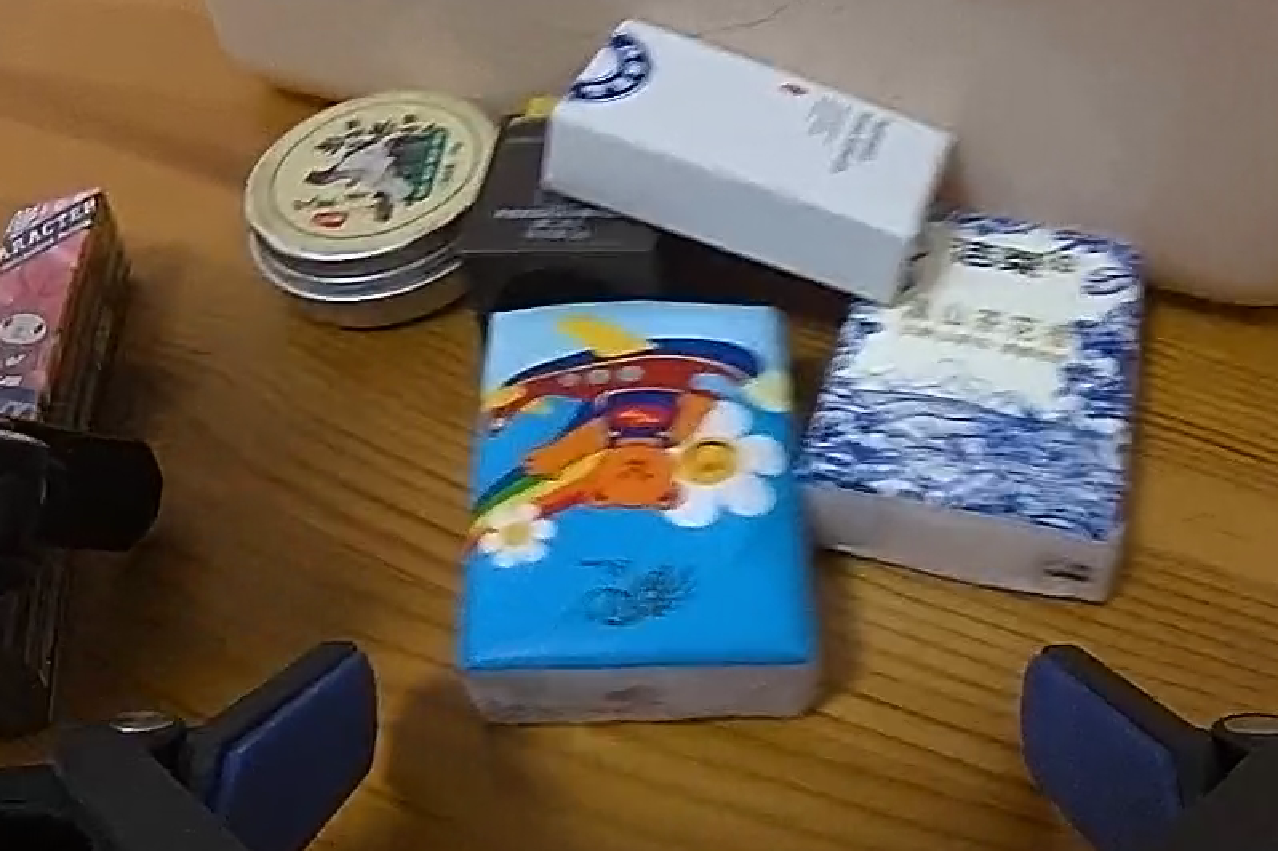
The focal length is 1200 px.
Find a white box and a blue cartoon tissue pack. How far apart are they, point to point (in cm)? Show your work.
White box: pixel (747, 159), depth ≈ 18.3 cm
Blue cartoon tissue pack: pixel (634, 511), depth ≈ 16.5 cm
Gap across the image ≈ 5.5 cm
Depth gap = 18.3 − 16.5 = 1.8 cm
Total distance = √(gap across the image² + depth gap²) = √(5.5² + 1.8²) = 5.8 cm
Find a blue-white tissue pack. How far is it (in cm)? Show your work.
Location: (978, 407)
Edges: (824, 372), (1134, 427)
Size in the image = √((1134 − 824)² + (427 − 372)²) = 315 px
Actual size ≈ 4.8 cm
Distance = focal length × actual size ÷ size in the image = 1200 × 4.8 ÷ 315 = 18.3 cm
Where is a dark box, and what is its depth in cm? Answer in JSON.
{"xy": [547, 231], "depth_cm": 19.1}
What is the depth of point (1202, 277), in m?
0.203
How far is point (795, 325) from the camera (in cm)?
20.3
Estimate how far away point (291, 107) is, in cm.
28.0
